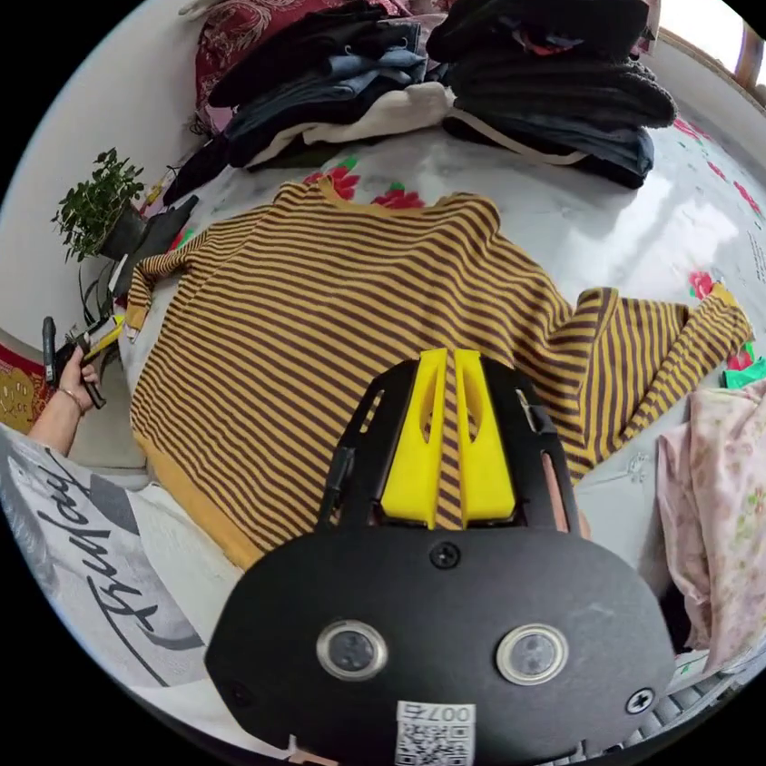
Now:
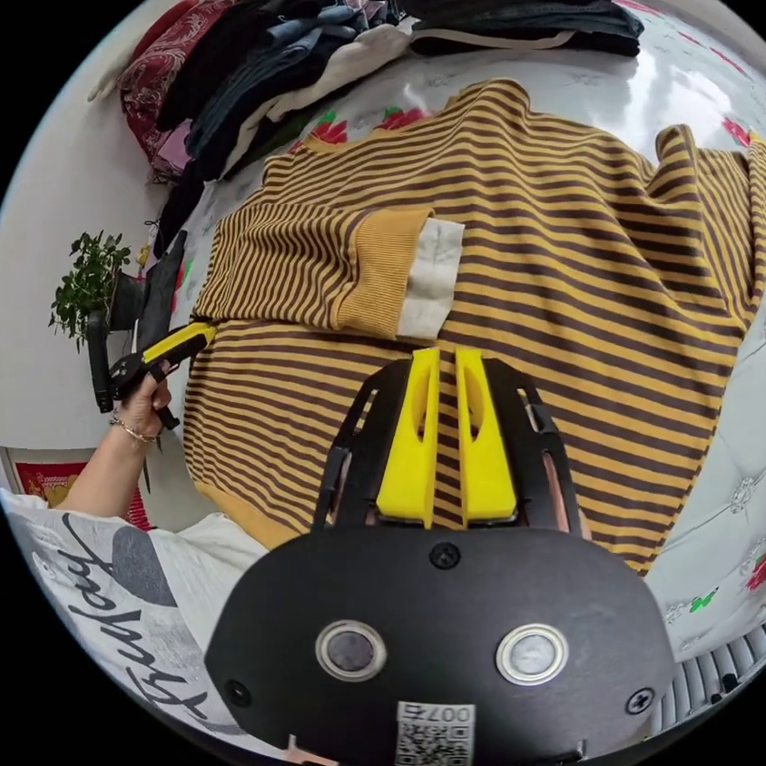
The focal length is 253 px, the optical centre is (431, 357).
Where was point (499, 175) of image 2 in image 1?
[438, 291]
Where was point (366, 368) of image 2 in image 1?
[298, 401]
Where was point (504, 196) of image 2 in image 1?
[433, 310]
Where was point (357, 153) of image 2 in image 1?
[351, 219]
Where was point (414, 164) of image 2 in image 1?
[387, 252]
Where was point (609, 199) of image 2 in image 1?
[515, 334]
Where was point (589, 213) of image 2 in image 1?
[491, 345]
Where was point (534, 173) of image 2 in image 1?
[468, 295]
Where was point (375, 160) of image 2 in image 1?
[360, 234]
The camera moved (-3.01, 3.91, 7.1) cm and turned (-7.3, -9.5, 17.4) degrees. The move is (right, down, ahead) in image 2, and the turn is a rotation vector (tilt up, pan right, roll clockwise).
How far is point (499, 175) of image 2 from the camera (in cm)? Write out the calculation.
Match in image 1: (438, 291)
Lens distortion: too large to triangulate
Depth ≈ 16.1 cm
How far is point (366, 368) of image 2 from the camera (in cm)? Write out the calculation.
Match in image 1: (298, 401)
Lens distortion: too large to triangulate
Depth ≈ 19.4 cm
